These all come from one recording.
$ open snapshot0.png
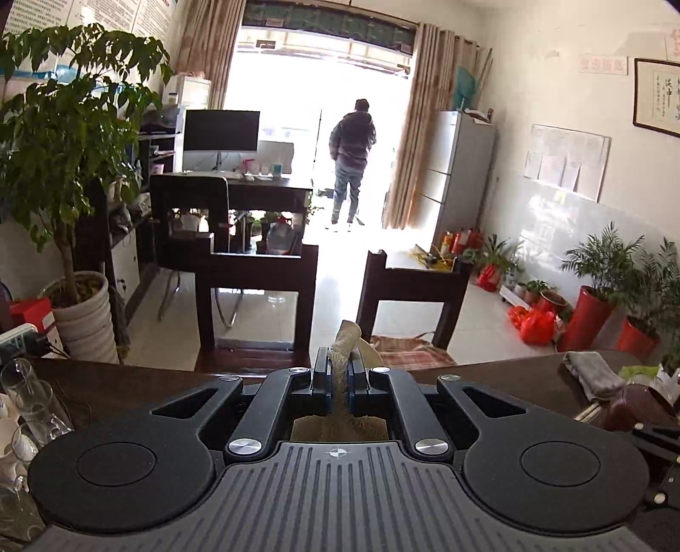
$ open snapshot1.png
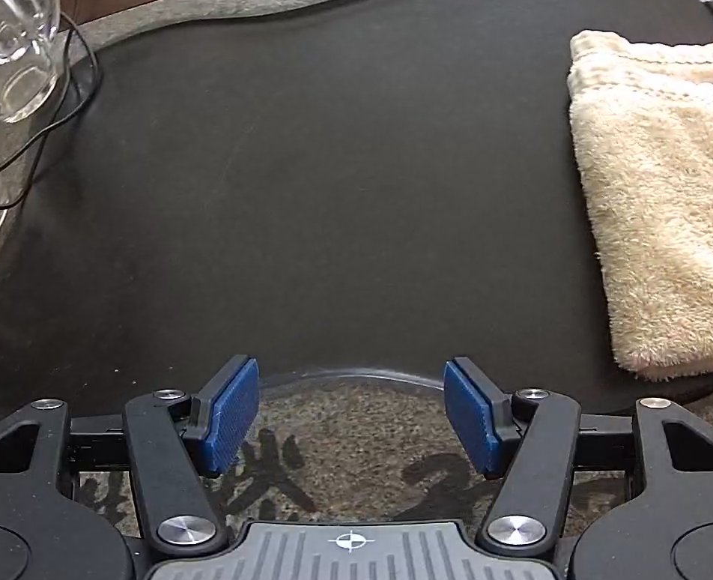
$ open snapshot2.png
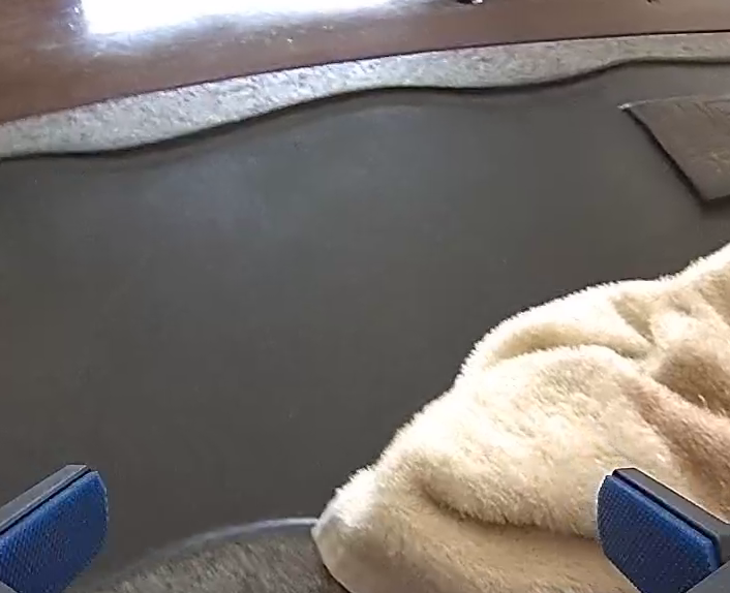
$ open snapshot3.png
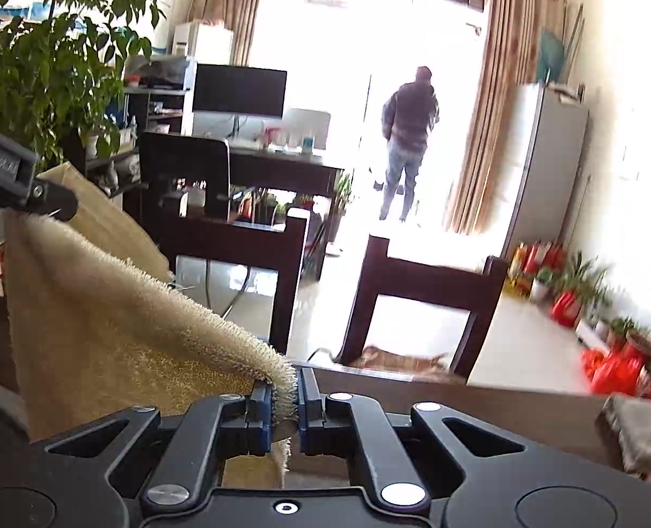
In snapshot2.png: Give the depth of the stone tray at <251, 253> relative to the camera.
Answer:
0.37 metres
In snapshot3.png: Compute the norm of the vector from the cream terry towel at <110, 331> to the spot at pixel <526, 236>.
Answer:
3.62 metres
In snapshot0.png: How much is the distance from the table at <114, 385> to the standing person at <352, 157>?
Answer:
3.42 metres
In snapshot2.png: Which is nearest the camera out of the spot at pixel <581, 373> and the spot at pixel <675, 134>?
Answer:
The spot at pixel <581, 373>
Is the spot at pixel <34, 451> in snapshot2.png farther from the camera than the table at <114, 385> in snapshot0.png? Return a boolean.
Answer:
False
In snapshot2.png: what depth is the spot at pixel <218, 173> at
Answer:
0.41 metres
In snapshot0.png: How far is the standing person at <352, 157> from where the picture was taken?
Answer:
3.44 metres
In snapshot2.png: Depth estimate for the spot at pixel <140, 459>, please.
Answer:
0.30 metres
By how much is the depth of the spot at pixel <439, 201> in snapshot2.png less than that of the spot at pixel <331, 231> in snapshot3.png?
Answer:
2.61 metres
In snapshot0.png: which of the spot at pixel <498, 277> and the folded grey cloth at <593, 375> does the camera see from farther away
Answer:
The spot at pixel <498, 277>
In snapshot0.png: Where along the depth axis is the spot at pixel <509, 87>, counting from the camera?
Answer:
2.79 metres
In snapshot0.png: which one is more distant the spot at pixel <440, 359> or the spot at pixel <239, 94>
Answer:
The spot at pixel <239, 94>
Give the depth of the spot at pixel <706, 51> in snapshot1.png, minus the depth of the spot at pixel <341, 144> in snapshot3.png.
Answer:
-3.28 metres
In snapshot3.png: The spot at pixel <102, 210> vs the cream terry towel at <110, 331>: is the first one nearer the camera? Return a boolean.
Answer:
False
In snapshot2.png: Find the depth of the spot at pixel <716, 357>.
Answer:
0.27 metres
